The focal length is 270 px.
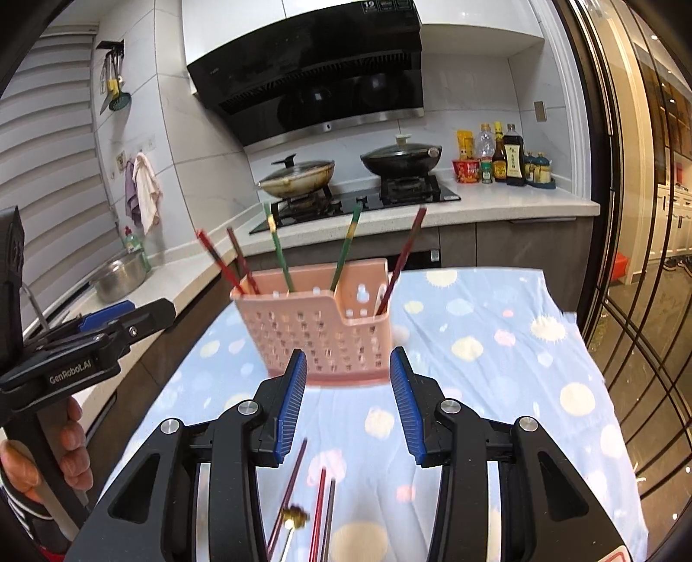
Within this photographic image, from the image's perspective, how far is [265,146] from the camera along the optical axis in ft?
3.794

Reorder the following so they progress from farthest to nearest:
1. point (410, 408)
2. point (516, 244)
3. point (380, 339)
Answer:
point (516, 244) > point (380, 339) > point (410, 408)

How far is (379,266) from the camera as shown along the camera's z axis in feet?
1.004

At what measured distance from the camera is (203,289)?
69.9cm

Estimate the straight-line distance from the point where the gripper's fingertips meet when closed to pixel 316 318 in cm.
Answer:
16.1

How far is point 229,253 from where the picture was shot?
32.60 inches

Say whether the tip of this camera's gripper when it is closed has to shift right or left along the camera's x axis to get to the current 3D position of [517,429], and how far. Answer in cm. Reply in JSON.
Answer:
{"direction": "right", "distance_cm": 5.2}

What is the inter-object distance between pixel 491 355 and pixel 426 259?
0.525 m

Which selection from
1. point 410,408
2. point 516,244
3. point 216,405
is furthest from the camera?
point 516,244

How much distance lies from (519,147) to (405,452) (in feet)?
3.644

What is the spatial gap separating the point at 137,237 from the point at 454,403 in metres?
1.237

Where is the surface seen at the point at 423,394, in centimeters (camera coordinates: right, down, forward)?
(2.7, 3.7, 8.7)

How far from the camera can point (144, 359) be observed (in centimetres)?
46.3

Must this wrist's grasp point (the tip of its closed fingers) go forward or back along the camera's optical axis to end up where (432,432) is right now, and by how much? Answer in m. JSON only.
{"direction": "back", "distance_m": 0.059}

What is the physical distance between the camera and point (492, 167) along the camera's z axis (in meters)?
0.961

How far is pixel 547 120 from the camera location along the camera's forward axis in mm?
721

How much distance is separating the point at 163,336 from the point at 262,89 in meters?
0.972

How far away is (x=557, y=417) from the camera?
21.0cm

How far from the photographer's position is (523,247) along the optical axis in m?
0.734

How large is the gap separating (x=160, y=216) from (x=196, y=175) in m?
0.211

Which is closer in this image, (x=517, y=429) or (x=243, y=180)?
(x=517, y=429)

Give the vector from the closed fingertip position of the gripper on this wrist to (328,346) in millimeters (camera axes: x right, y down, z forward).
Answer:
(-24, 28, 178)

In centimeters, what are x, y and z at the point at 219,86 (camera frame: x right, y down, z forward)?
(-51.0, -81.3, 74.3)

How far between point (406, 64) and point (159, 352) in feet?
4.149

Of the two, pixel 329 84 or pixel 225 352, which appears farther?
pixel 329 84

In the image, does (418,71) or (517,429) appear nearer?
(517,429)

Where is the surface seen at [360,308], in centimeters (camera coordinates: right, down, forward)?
(1.6, 2.2, 34.3)
